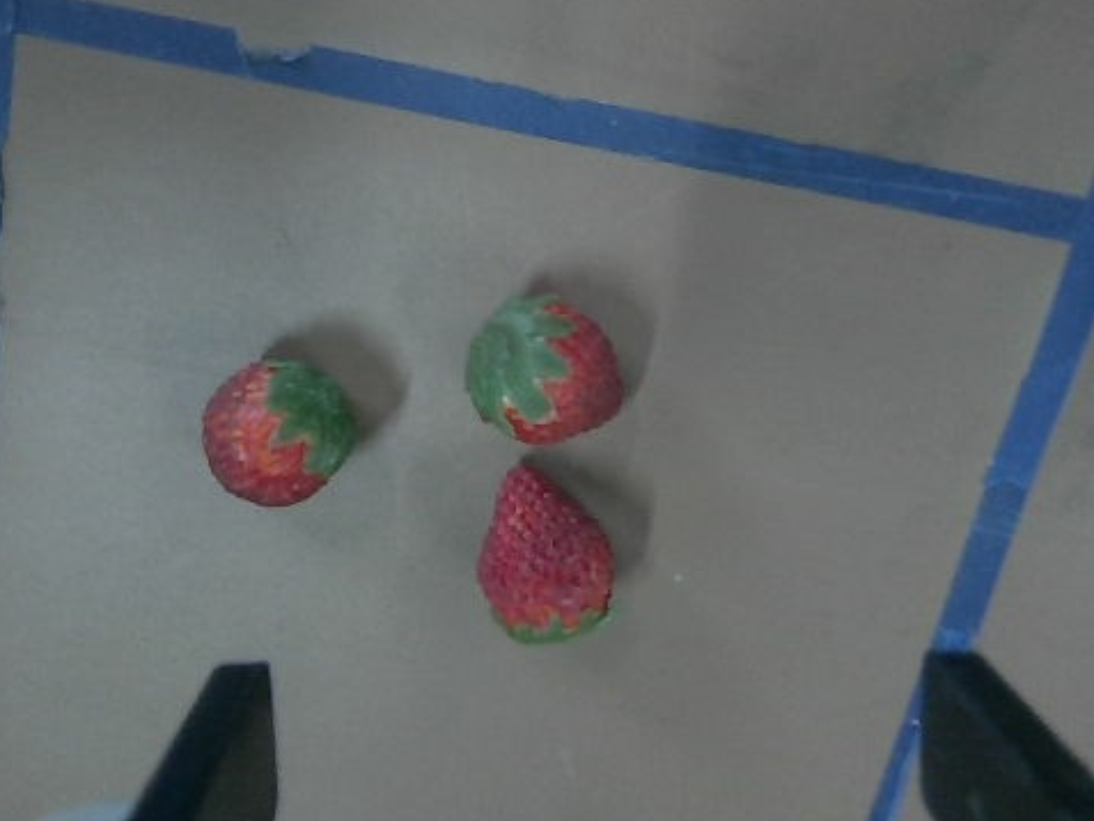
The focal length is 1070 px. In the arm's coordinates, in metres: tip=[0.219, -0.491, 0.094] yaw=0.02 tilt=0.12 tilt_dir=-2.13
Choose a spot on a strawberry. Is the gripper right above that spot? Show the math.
Strawberry: at (280, 432)
Spot straight below the gripper: (592, 462)
Gap right in the image: about -0.065 m
Gap up in the image: about 0.017 m
Image right, in the arm's axes = (cos(yaw), sin(yaw)) = (cos(0.02), sin(0.02)) = (1.000, 0.020)
Image up, in the arm's axes = (-sin(yaw), cos(yaw)) = (-0.020, 1.000)
Move = gap right * image right + gap up * image up = -0.065 * (1.000, 0.020) + 0.017 * (-0.020, 1.000) = (-0.065, 0.016) m
Target = tip + move = (0.219, -0.491) + (-0.065, 0.016) = (0.154, -0.475) m
Distance to move = sqrt((-0.065)^2 + 0.016^2) = 0.067 m
Lined up (within 0.02 m)? 0.067 >= 0.02, so no
